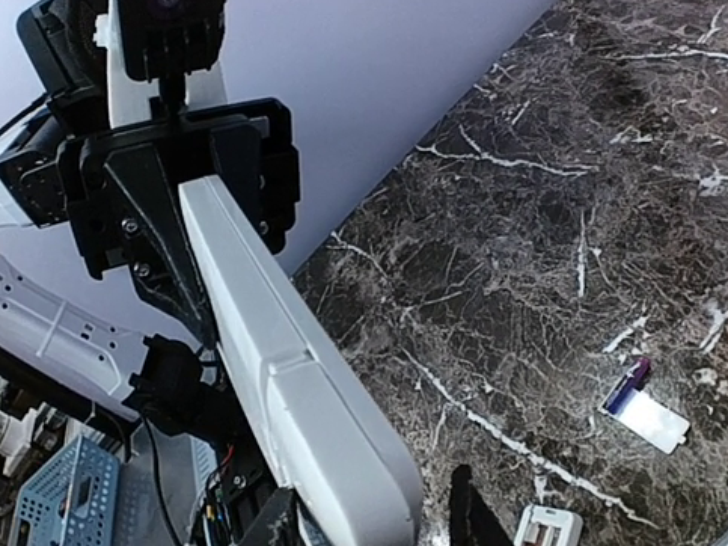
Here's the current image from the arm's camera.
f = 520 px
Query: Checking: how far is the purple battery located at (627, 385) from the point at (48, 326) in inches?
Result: 19 inches.
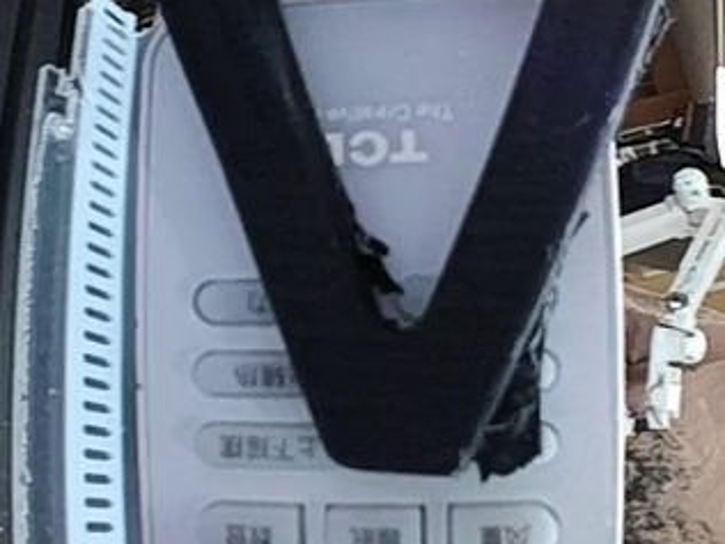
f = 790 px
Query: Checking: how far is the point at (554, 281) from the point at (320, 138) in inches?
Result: 1 inch.
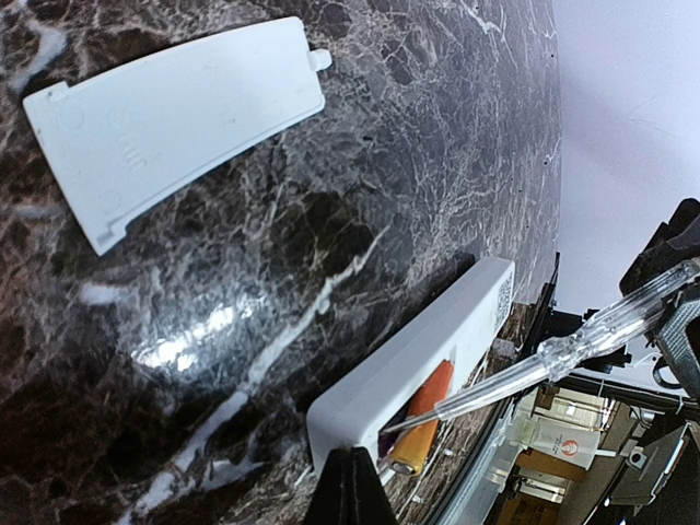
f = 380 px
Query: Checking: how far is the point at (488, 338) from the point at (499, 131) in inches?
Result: 5 inches.
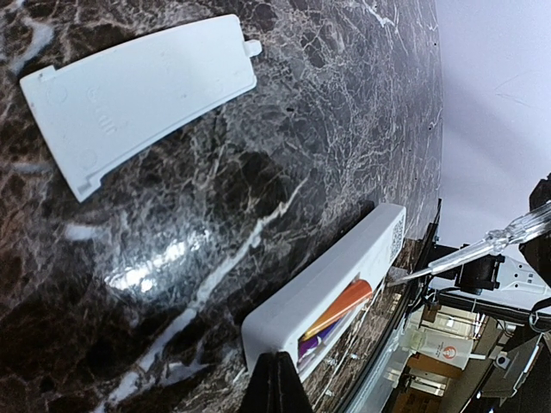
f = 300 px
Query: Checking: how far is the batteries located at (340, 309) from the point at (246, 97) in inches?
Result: 3 inches.
